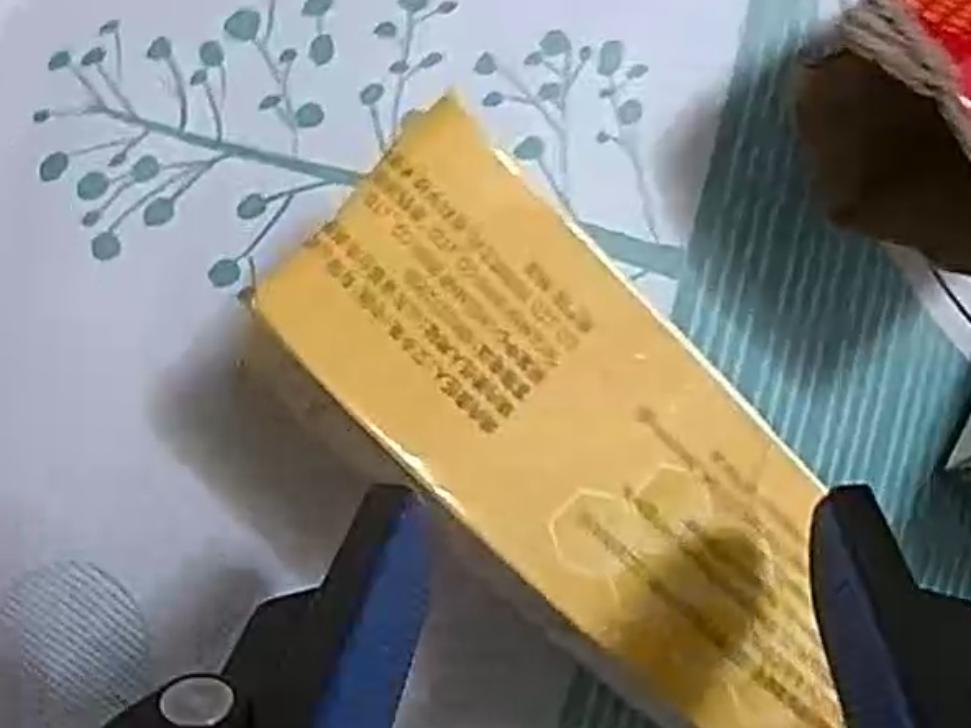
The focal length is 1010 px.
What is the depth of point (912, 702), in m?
0.080
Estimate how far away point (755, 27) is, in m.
0.203
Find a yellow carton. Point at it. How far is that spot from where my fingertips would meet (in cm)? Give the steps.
Where the fingertips would meet: at (627, 502), depth ≈ 13.1 cm
Yellow carton: at (446, 305), depth ≈ 14.1 cm
Ahead = object depth - fingertip depth = 14.1 - 13.1 = 1.0 cm
Right of the fingertips ≈ -2.6 cm
Down from the fingertips ≈ -2.6 cm
Straight-line distance = √(ahead² + right² + down²) = √(1.0² + (-2.6)² + (-2.6)²) = 3.8 cm
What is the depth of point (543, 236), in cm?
14.7
